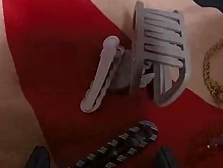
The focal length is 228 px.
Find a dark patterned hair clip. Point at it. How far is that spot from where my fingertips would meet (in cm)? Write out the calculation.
Where the fingertips would meet: at (99, 152), depth ≈ 13.1 cm
Dark patterned hair clip: at (110, 156), depth ≈ 11.7 cm
Forward = object depth − fingertip depth = 11.7 − 13.1 = -1.4 cm
Right of the fingertips ≈ 0.5 cm
Down from the fingertips ≈ -0.1 cm
Straight-line distance = √(forward² + right² + down²) = √((-1.4)² + 0.5² + (-0.1)²) = 1.5 cm
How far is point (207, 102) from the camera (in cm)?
15.1
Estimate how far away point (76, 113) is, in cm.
13.0
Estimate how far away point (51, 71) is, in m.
0.138
